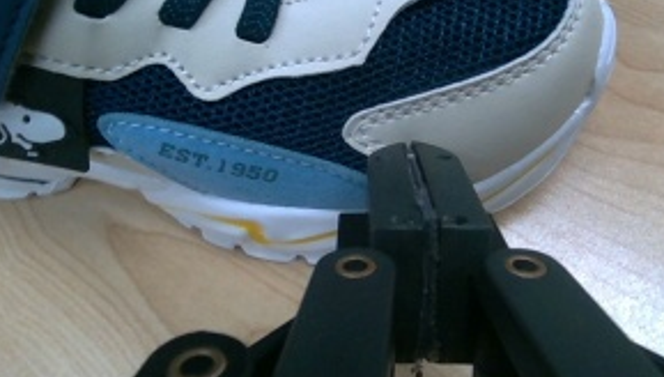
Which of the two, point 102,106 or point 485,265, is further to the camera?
point 102,106

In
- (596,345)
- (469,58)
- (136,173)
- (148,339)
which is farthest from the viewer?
(148,339)

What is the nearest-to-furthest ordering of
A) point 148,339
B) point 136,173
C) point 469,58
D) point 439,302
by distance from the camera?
1. point 439,302
2. point 469,58
3. point 136,173
4. point 148,339

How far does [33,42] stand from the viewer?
0.309ft

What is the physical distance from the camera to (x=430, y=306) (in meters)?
0.075

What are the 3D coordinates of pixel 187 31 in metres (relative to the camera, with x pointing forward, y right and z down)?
(0.095, -0.027, -0.030)

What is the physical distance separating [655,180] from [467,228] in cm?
8.4

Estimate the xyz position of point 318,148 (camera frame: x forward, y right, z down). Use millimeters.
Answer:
(103, -3, -8)

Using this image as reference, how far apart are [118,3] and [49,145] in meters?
0.038

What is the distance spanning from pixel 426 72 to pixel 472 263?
0.042m

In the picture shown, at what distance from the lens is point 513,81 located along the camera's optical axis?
0.319 ft

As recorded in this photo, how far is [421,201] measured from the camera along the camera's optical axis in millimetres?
76

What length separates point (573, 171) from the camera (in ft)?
0.422

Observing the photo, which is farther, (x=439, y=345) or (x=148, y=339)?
(x=148, y=339)

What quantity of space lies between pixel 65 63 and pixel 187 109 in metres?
0.024

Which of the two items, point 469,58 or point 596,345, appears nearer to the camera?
point 596,345

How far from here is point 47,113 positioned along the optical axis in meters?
0.105

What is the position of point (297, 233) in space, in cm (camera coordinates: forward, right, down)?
(11.0, -0.7, 1.0)

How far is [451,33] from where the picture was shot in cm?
9.6

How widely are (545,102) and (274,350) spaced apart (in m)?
0.074

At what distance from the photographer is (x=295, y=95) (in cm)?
9.9

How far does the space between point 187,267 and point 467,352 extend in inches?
3.67

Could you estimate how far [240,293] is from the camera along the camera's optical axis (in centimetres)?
13.9
